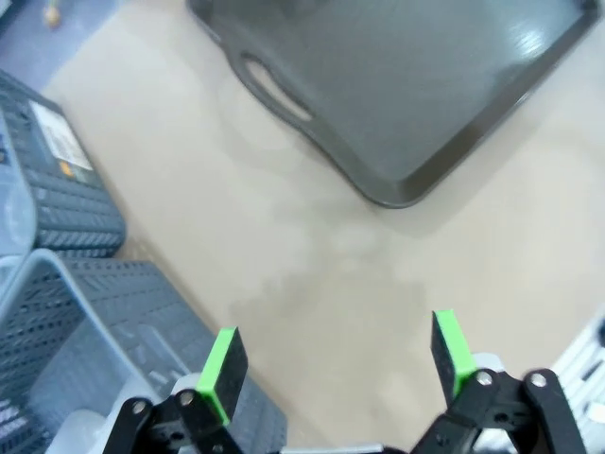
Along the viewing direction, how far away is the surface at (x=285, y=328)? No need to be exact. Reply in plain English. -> The camera's distance to the surface at (x=285, y=328) comes out to 0.28 metres.
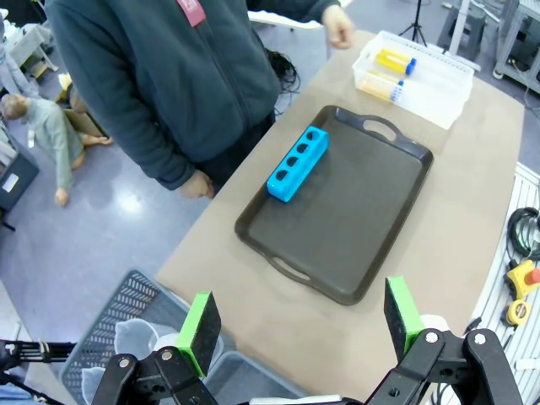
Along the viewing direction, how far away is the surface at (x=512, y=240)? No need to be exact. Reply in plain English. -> The camera's distance to the surface at (x=512, y=240) comes out to 0.63 metres.
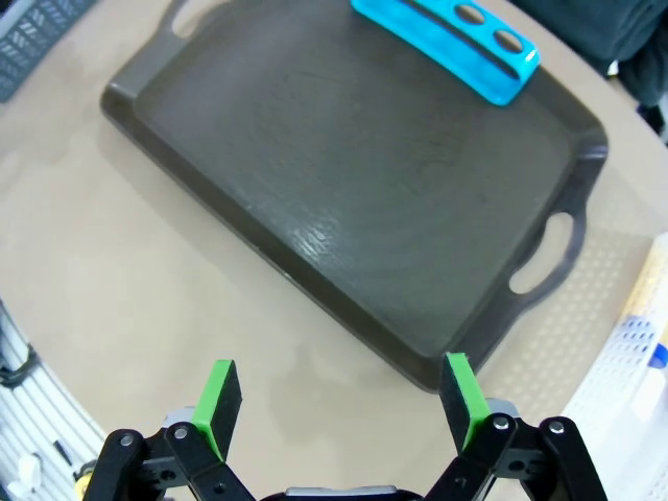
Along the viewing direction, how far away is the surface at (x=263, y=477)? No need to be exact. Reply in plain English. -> The camera's distance to the surface at (x=263, y=477) comes out to 0.27 metres.
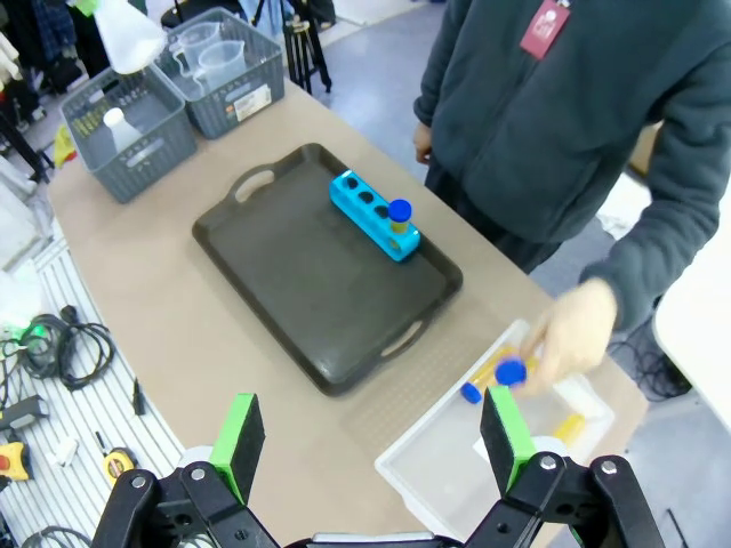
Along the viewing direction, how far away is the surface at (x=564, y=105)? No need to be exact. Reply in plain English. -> The camera's distance to the surface at (x=564, y=105) comes out to 0.48 metres.
